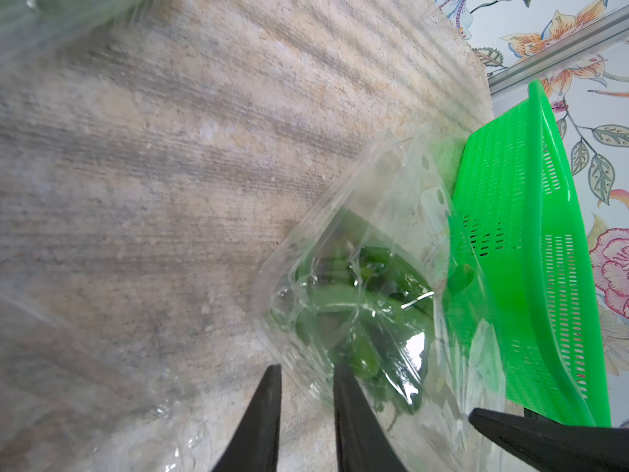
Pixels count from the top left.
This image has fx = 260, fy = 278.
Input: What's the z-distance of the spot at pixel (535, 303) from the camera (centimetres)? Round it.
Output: It's 18 cm away.
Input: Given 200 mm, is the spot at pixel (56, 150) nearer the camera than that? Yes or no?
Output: Yes.
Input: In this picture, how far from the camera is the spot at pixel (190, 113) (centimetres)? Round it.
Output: The spot at pixel (190, 113) sits about 14 cm away.
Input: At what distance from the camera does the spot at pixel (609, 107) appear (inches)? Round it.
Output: Roughly 20 in from the viewpoint.
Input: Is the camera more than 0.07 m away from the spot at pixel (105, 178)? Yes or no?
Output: Yes.
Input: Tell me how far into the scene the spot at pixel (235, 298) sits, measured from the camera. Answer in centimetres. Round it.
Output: The spot at pixel (235, 298) sits about 14 cm away.
